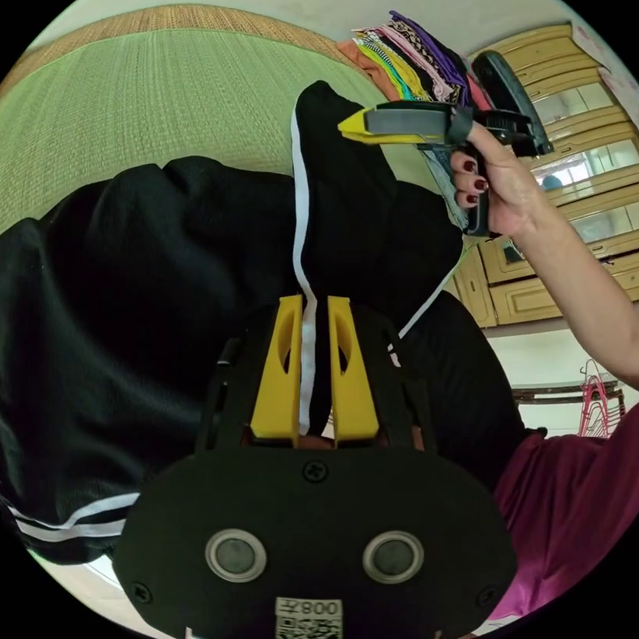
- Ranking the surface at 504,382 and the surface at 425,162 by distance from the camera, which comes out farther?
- the surface at 425,162
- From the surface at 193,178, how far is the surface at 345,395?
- 201 millimetres
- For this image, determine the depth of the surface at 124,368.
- 131 millimetres
